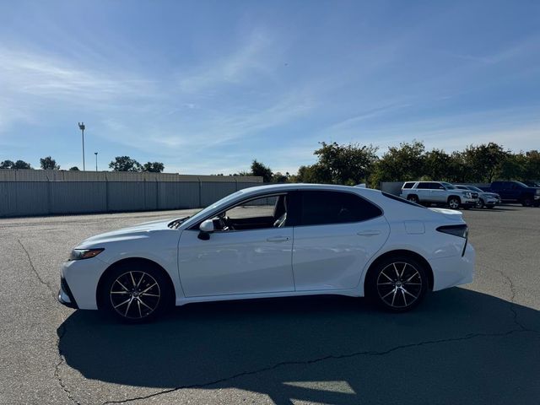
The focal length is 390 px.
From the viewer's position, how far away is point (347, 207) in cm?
507

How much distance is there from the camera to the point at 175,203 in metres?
31.6

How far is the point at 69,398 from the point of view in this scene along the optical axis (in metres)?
3.09

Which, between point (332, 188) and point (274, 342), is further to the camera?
point (332, 188)

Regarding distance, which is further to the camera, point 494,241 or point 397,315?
point 494,241

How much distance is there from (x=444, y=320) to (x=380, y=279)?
890 mm

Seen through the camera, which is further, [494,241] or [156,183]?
[156,183]

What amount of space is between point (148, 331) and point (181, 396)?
151 centimetres

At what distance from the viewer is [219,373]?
3.49 m

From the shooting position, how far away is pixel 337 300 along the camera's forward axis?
5.56 meters

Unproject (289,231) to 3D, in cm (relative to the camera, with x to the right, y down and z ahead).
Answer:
(24, 35, 477)

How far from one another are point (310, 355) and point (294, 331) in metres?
0.62

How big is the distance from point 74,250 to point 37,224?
575 inches

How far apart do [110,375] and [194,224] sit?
185 centimetres

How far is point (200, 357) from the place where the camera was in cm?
381

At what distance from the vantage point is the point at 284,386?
10.7 ft

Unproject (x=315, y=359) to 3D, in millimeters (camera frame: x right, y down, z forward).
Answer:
(432, 1497, 3756)

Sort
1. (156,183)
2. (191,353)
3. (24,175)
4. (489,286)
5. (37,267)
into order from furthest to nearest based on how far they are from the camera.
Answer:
(24,175) > (156,183) > (37,267) > (489,286) > (191,353)

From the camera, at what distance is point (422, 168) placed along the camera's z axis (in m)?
46.2

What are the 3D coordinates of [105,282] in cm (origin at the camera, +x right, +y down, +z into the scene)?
(-192, 93, 460)

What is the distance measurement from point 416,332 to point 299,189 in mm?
2166

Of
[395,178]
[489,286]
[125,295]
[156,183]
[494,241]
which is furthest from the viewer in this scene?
[395,178]

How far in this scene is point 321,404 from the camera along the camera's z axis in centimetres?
301
